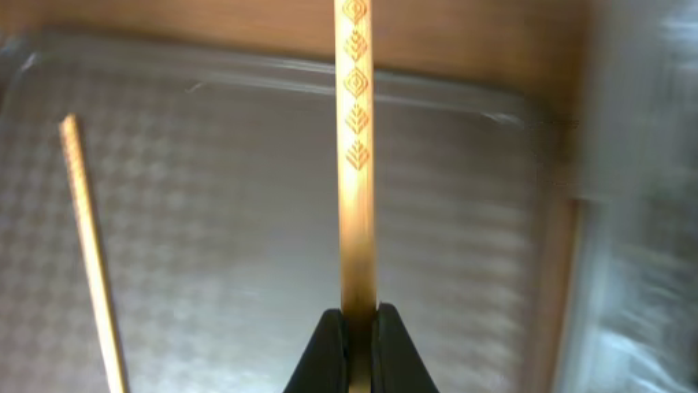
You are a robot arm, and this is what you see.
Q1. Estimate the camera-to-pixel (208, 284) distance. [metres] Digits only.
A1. 0.304

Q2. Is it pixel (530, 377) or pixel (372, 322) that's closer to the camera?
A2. pixel (372, 322)

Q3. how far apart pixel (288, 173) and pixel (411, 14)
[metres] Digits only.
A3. 0.147

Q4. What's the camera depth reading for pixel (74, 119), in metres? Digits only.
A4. 0.322

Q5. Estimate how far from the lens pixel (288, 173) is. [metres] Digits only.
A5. 0.311

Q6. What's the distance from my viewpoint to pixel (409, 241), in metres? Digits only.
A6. 0.301

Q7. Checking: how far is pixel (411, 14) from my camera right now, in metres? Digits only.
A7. 0.321

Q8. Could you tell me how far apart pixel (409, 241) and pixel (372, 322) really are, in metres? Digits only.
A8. 0.215

